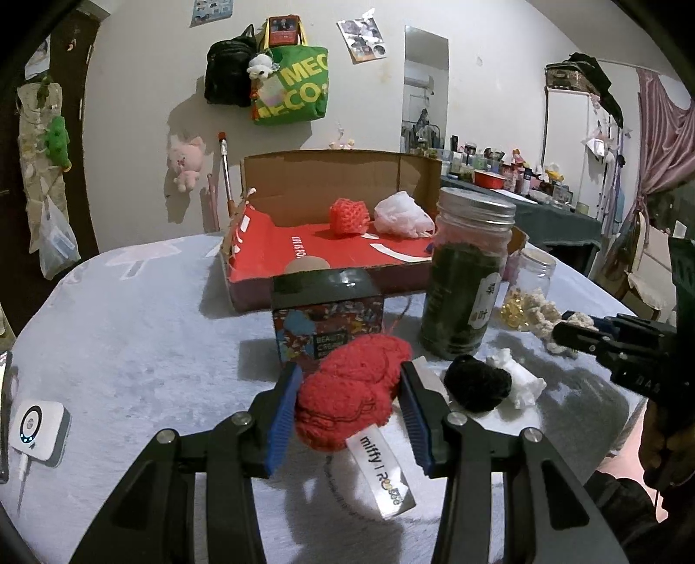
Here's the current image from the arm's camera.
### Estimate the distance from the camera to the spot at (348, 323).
16.4 centimeters

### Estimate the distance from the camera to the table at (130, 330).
20.5 centimeters

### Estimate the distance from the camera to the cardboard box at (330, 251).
36.3 centimeters

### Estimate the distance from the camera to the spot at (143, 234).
107.2 centimeters

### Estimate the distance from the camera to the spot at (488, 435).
6.5 centimeters

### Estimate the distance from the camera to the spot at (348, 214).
38.7 centimeters

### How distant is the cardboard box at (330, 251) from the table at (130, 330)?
27.2 centimeters

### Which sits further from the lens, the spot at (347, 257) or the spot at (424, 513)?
the spot at (347, 257)

